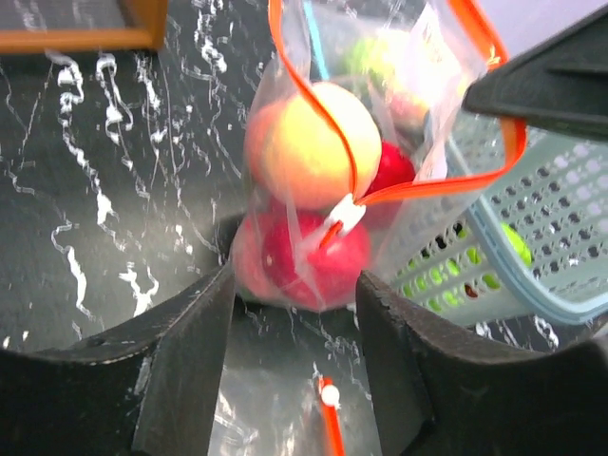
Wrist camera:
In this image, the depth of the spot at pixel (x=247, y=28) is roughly 0.522 metres.
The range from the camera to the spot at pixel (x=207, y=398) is 0.113 metres.
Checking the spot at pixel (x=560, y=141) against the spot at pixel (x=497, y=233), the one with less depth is the spot at pixel (x=497, y=233).
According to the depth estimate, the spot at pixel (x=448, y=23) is 0.203 metres from the camera.
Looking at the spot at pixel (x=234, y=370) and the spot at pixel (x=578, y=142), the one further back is the spot at pixel (x=578, y=142).
